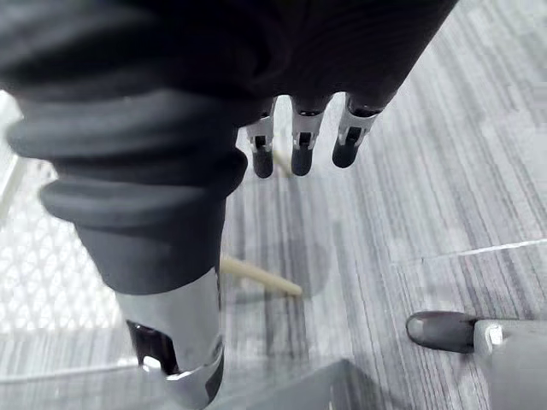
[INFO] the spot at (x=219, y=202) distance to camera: 5.6 cm
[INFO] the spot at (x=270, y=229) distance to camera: 73.5 cm
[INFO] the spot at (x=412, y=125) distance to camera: 63.8 cm
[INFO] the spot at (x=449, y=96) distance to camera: 61.9 cm
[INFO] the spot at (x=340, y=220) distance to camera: 64.4 cm
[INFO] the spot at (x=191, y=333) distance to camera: 6.4 cm
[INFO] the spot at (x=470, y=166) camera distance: 55.1 cm
